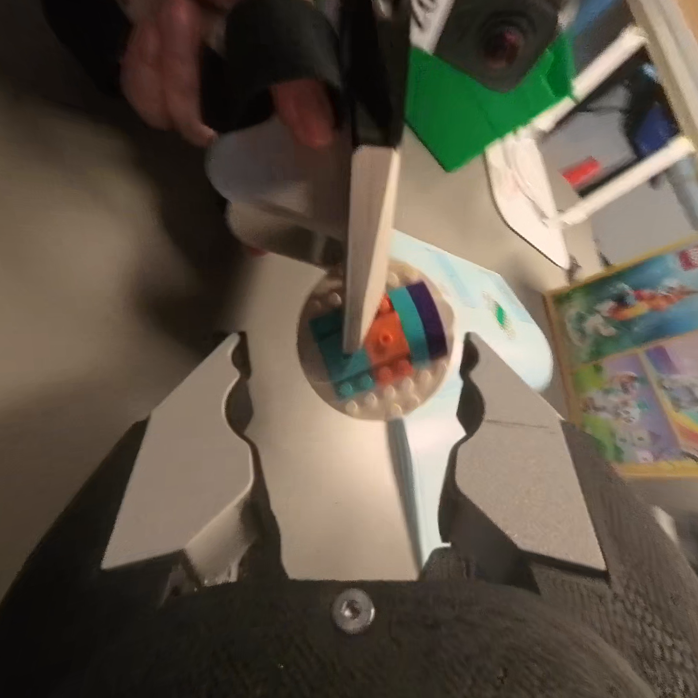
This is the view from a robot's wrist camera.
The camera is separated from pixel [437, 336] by 13 centimetres.
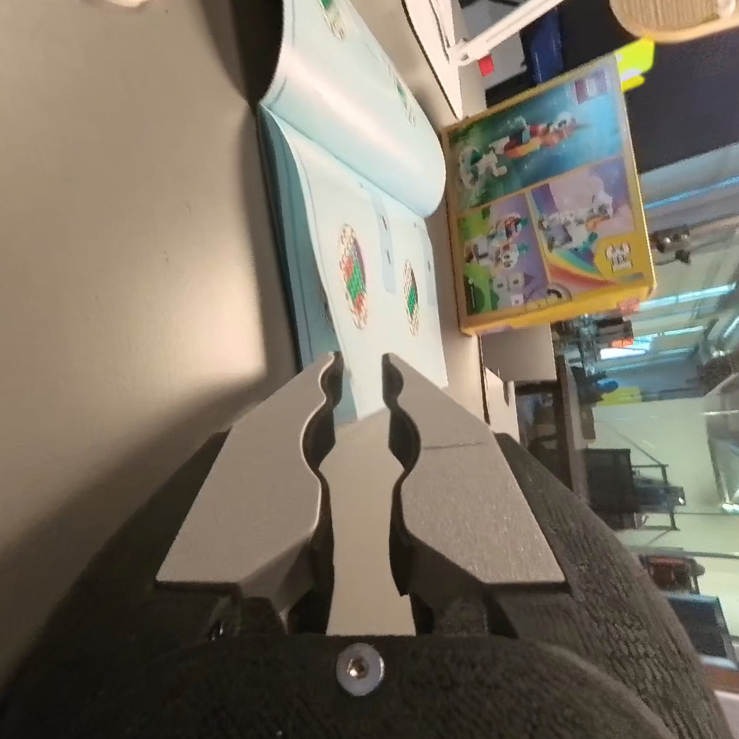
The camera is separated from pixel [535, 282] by 33 centimetres.
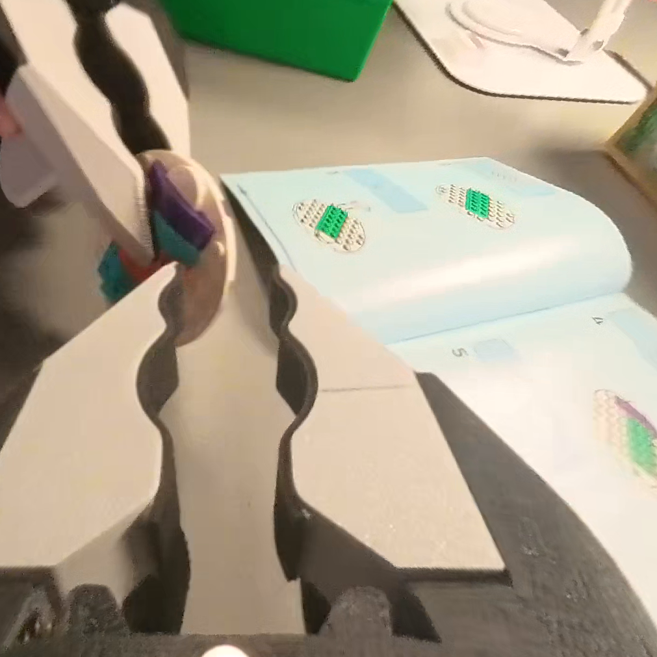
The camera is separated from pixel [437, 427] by 9 centimetres.
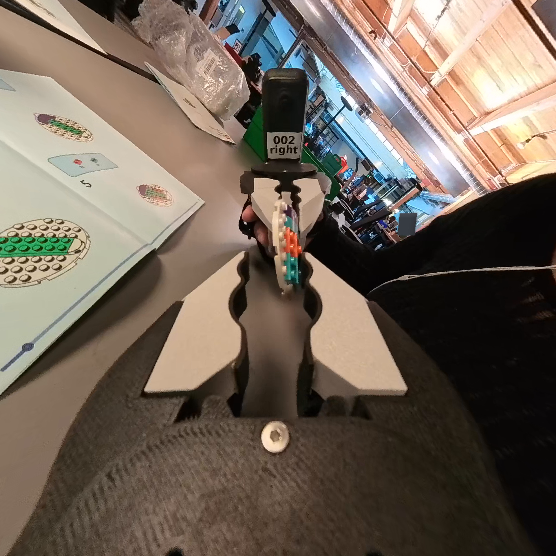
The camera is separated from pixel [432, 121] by 455 centimetres.
